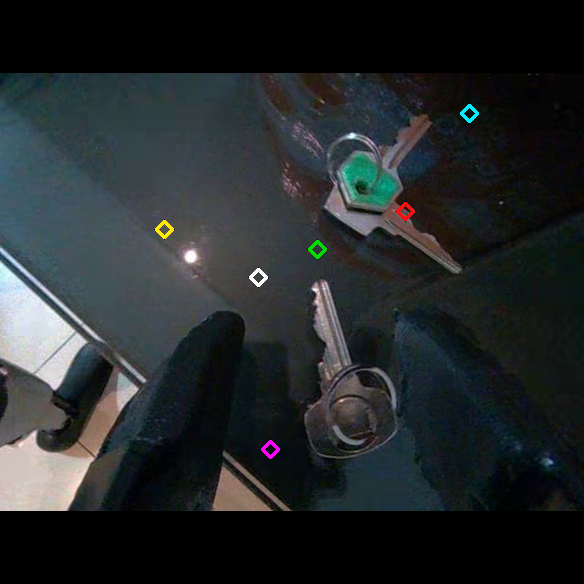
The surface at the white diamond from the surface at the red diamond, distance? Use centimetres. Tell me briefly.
Estimated: 6.3 centimetres.
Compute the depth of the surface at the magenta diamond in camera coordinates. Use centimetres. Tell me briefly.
Looks like 11.3 centimetres.
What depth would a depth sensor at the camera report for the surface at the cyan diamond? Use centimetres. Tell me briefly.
16.1 centimetres or so.
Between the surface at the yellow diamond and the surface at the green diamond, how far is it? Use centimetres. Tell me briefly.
It comes to 5.7 centimetres.
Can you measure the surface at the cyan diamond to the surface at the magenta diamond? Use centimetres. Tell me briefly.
Straight line: 15.9 centimetres.
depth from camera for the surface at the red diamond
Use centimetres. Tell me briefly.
Close to 14.5 centimetres.
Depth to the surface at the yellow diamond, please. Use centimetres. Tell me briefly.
13.5 centimetres.
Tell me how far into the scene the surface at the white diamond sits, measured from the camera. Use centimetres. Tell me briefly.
Maybe 13.4 centimetres.
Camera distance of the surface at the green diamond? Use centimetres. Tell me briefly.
The camera is 13.9 centimetres from the surface at the green diamond.
